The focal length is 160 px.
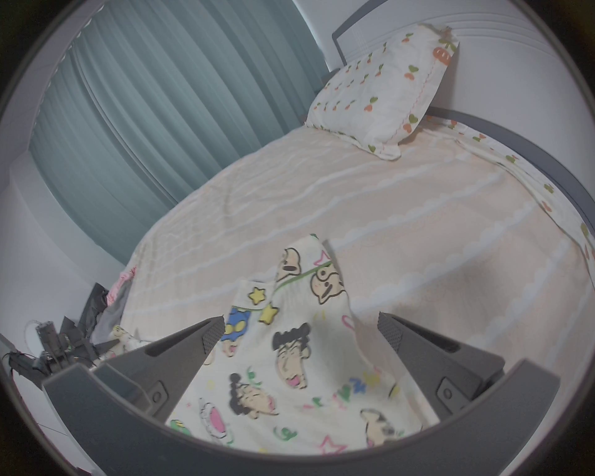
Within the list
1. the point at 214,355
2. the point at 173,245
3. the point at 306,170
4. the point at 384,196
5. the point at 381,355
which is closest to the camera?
the point at 381,355

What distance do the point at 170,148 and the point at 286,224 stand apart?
56.46 inches

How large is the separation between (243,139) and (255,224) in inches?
45.28

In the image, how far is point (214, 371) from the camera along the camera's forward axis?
0.143 metres

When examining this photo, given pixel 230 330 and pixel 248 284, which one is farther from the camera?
pixel 248 284

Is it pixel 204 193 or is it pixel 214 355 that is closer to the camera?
pixel 214 355

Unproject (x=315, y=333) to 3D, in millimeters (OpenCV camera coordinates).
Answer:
(16, 85, 131)

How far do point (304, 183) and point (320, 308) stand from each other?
0.265 meters

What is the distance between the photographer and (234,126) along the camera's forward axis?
1028mm

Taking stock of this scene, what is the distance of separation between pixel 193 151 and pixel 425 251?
1526 mm

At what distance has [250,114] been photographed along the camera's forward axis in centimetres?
99.5

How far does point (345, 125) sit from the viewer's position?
386 mm

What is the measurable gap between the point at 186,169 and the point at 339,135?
1.305 metres

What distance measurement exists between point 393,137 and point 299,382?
0.433 m

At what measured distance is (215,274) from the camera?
0.265 meters

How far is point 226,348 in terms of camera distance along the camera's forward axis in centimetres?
16.0

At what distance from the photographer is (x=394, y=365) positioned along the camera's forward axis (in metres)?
0.091

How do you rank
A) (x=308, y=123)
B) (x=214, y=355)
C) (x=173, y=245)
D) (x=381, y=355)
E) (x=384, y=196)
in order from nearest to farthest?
(x=381, y=355) < (x=214, y=355) < (x=384, y=196) < (x=173, y=245) < (x=308, y=123)

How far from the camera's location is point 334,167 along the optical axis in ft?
1.072

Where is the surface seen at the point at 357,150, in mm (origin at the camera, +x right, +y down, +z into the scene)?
(145, -213, 348)

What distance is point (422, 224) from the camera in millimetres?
159

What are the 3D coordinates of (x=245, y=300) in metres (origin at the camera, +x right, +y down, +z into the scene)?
(-0.065, 0.079, 0.191)

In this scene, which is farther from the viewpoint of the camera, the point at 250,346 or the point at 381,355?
the point at 250,346
